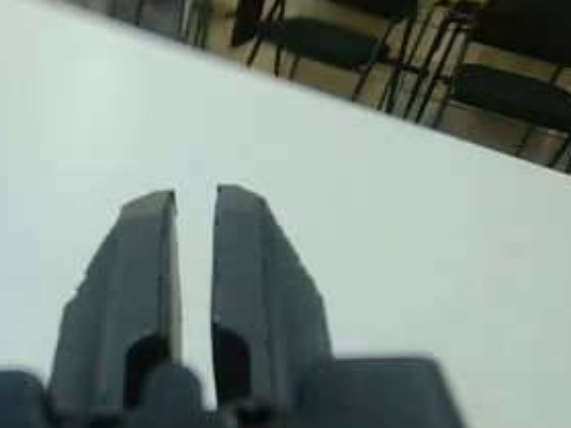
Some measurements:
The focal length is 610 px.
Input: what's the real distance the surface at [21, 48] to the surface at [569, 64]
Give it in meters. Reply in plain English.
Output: It's about 2.32 m.
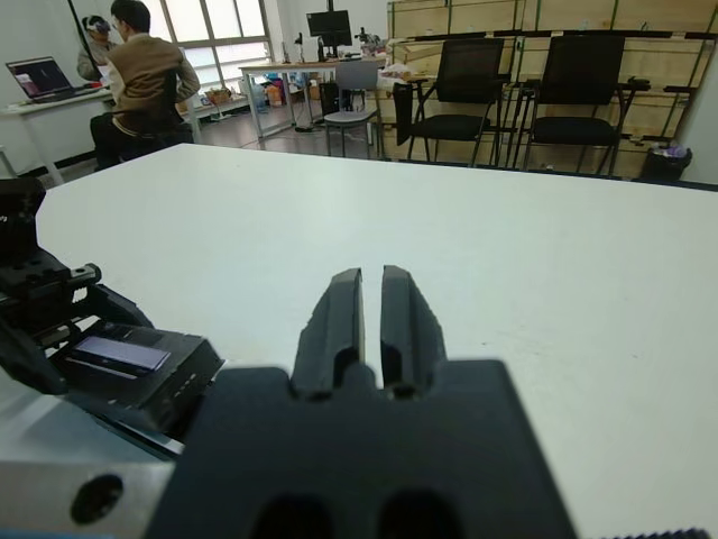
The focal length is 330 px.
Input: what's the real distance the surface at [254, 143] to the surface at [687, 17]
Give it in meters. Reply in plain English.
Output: It's about 3.41 m.
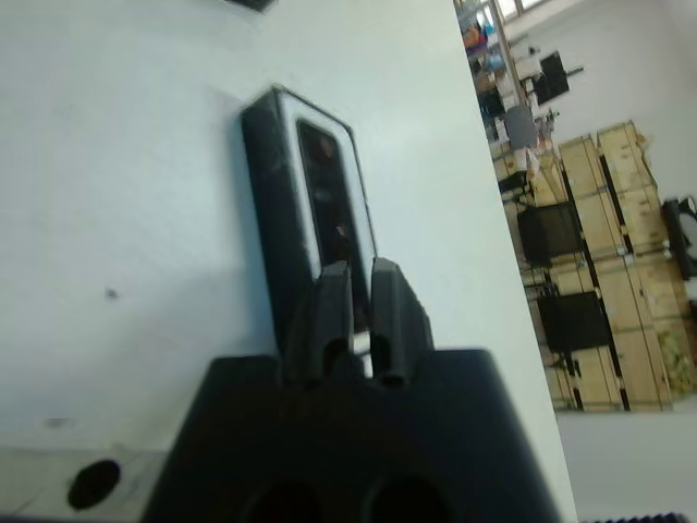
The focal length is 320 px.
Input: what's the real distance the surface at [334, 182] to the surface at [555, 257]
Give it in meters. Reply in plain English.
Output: It's about 2.65 m.
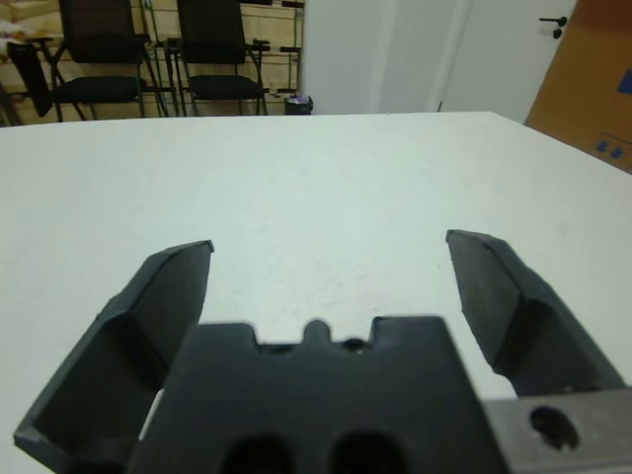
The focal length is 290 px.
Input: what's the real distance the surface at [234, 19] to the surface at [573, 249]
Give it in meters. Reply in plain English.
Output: It's about 2.45 m.
